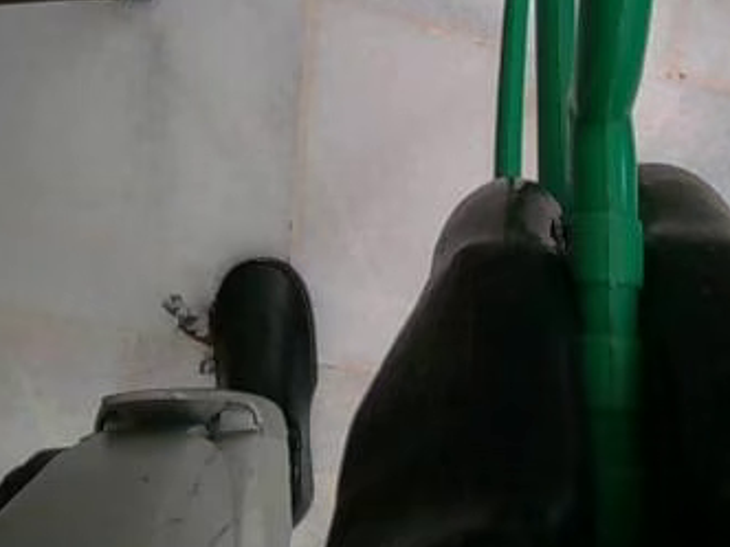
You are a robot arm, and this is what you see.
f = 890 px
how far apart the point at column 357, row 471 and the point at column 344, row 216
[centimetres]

59

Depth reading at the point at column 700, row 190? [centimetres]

8

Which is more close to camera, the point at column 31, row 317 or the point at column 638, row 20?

point at column 638, row 20

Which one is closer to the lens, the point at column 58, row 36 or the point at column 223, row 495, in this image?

point at column 223, row 495

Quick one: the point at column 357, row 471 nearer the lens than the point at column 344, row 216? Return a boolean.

True

